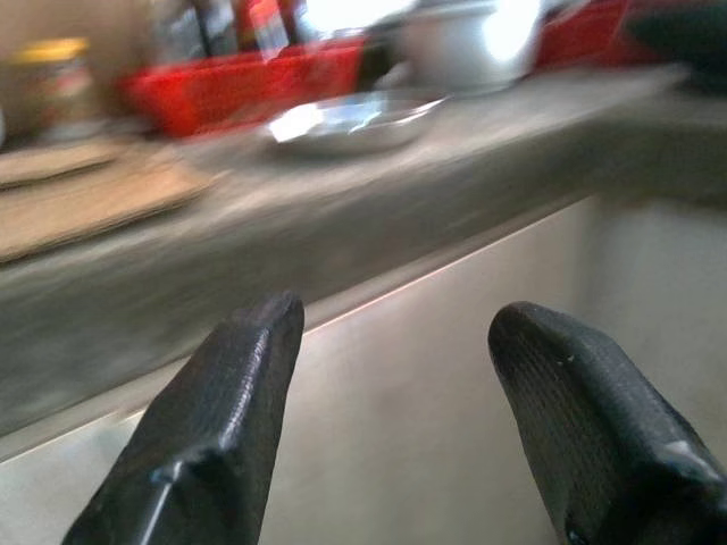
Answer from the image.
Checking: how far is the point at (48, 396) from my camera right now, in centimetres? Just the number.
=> 28.0
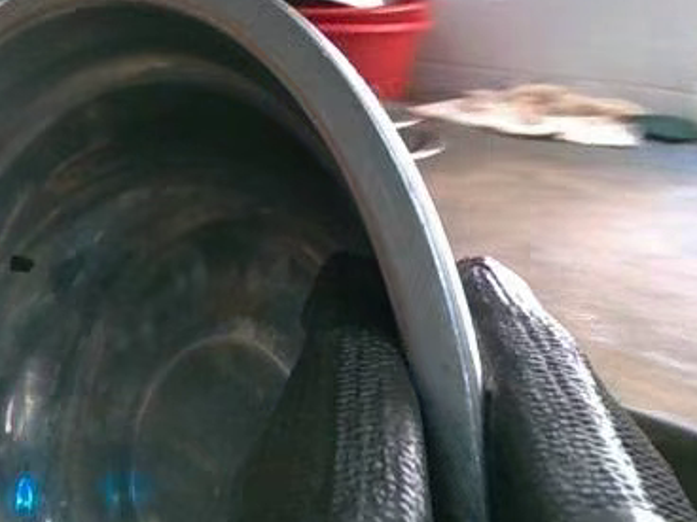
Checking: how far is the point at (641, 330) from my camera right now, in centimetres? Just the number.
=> 34.2
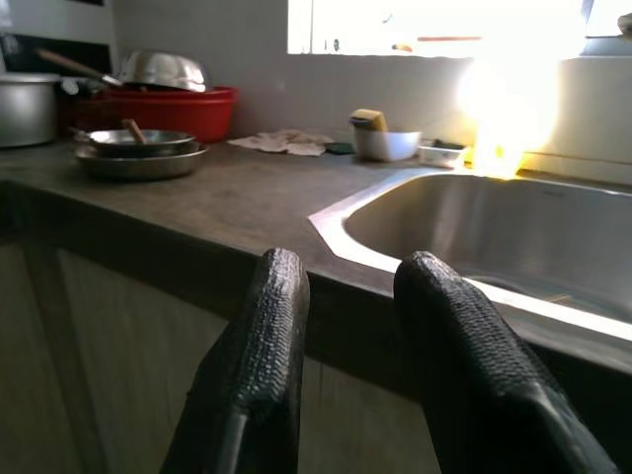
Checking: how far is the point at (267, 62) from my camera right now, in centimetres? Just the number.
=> 94.2
